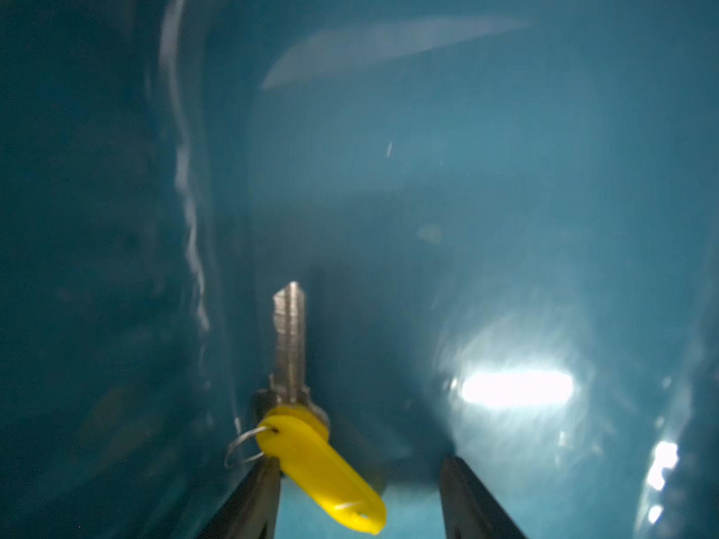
A string stretched from the silver key located at column 289, row 340 to the glossy teal storage box located at column 482, row 186 would measure 0.062 m.
Along the camera's viewing axis, the silver key located at column 289, row 340 is 0.083 m out.
In this image, the depth of the glossy teal storage box located at column 482, row 186 is roughly 0.074 m.
